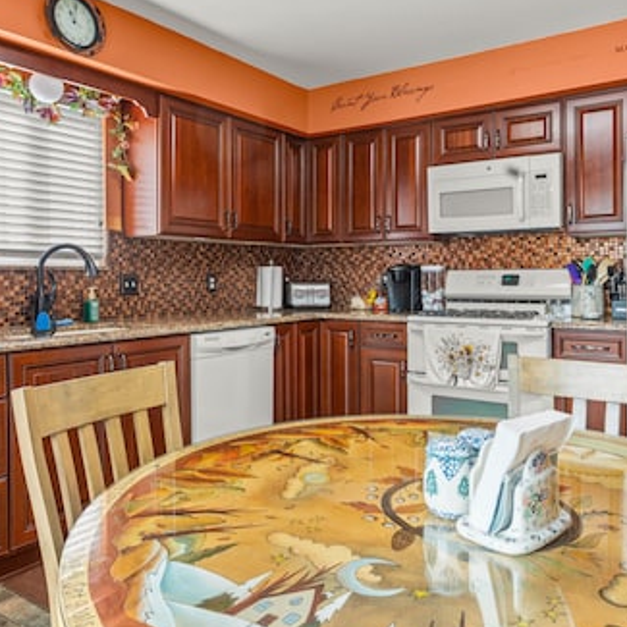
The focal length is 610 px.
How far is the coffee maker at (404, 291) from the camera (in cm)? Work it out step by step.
Edge pixels: (402, 263), (402, 313)
Real span: about 33.5 cm
Span in the image = 313 - 263 = 50 px
Distance from the camera = focal length * real span / span in the image = 610 * 33.5 / 50 = 408.7 cm
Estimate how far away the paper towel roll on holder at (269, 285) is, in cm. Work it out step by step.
Edge pixels: (270, 264), (269, 312)
Real span: about 33.3 cm
Span in the image = sqrt((270 - 269)^2 + (312 - 264)^2) = 48 px
Distance from the camera = focal length * real span / span in the image = 610 * 33.3 / 48 = 423.2 cm
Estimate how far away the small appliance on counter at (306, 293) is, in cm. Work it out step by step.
Edge pixels: (285, 295), (331, 295)
Real span: about 33.5 cm
Span in the image = 331 - 285 = 46 px
Distance from the camera = focal length * real span / span in the image = 610 * 33.5 / 46 = 444.2 cm
